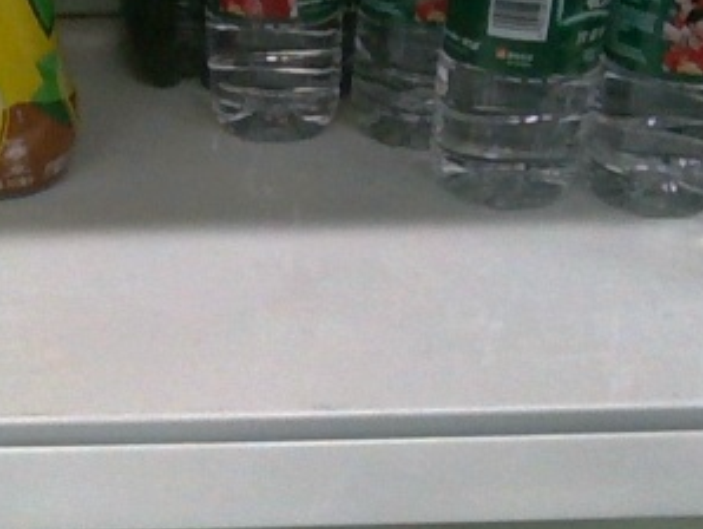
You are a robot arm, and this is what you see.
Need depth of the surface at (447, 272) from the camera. about 36.6 centimetres
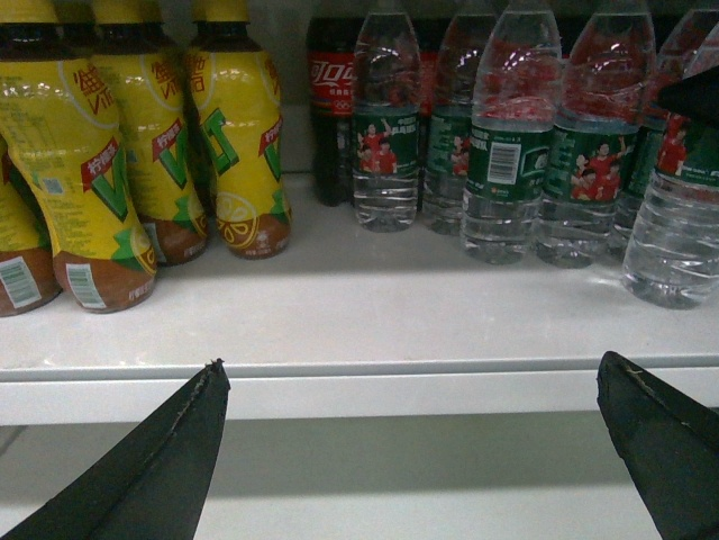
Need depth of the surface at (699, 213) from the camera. about 29.8 centimetres
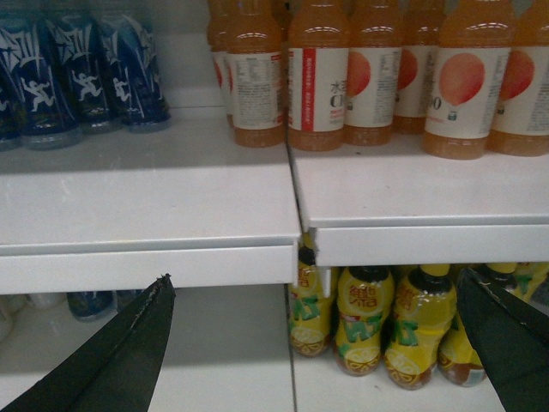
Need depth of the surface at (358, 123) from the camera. about 38.9 centimetres
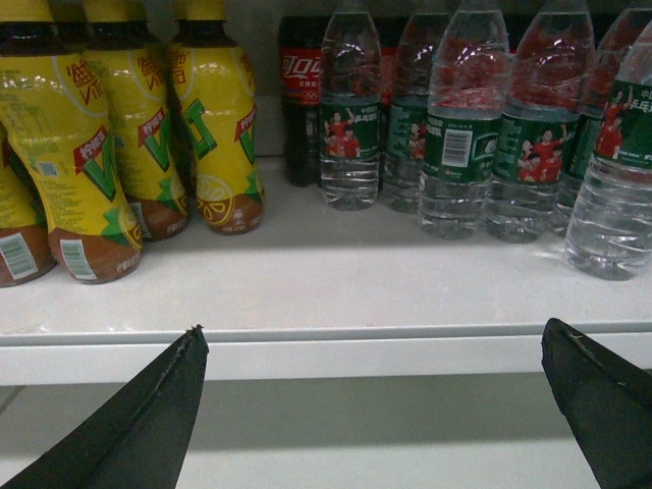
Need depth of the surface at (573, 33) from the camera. about 30.8 centimetres
